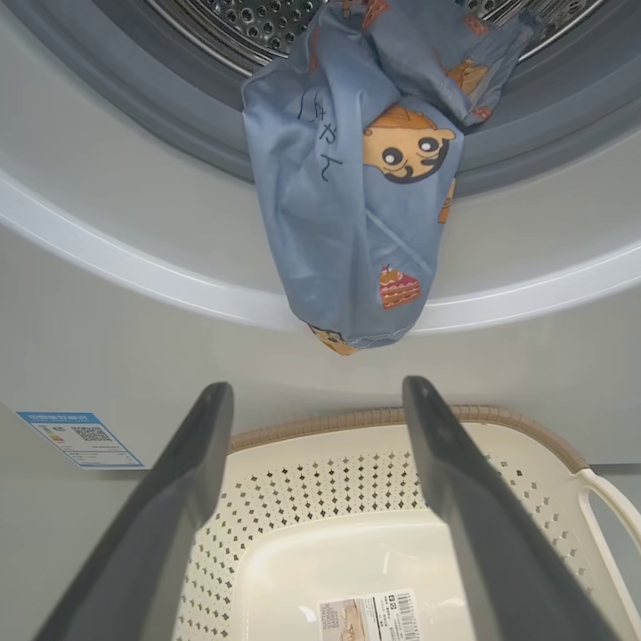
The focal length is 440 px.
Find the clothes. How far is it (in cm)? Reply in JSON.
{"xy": [352, 206], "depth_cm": 18.8}
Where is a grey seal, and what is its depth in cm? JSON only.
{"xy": [159, 115], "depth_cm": 19.3}
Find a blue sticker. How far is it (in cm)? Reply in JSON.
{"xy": [77, 437], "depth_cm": 38.8}
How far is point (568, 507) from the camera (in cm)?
29.8
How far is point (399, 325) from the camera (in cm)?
21.7
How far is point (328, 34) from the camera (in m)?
0.20
